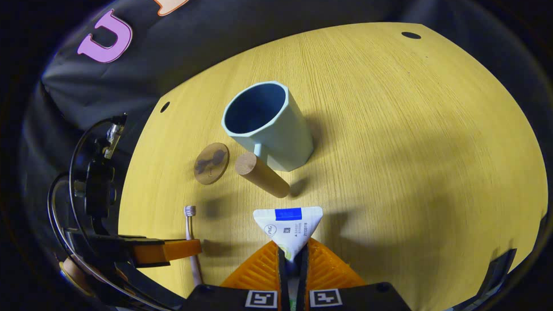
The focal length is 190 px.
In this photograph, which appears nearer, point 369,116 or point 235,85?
point 369,116

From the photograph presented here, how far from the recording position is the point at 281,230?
11.9cm

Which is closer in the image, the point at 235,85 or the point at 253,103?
the point at 253,103

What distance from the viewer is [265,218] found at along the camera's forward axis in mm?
126

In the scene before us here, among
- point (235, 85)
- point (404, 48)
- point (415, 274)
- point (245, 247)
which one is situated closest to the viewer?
point (415, 274)

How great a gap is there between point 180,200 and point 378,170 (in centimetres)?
33.5

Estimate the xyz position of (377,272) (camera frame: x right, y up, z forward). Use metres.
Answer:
(0.101, -0.137, 0.129)

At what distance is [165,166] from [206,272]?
0.291m

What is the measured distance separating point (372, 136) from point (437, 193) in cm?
11.4

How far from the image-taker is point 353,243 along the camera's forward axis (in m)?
0.157

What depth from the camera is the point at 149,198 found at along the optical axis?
1.196 ft

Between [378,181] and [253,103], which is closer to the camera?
[378,181]

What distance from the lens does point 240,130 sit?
0.205 metres

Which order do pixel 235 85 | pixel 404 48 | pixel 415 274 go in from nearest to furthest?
pixel 415 274, pixel 404 48, pixel 235 85

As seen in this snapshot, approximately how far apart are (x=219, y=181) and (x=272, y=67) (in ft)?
1.009

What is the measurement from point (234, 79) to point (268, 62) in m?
0.100

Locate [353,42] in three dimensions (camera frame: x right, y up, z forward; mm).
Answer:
(169, 302, 318)

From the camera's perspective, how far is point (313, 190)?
8.18 inches

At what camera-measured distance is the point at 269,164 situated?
8.62 inches

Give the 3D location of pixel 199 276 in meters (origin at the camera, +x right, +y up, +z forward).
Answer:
(-0.129, -0.214, 0.210)

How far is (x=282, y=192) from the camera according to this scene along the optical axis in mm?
186

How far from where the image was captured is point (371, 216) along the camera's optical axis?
16.3cm

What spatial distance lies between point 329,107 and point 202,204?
0.268 m
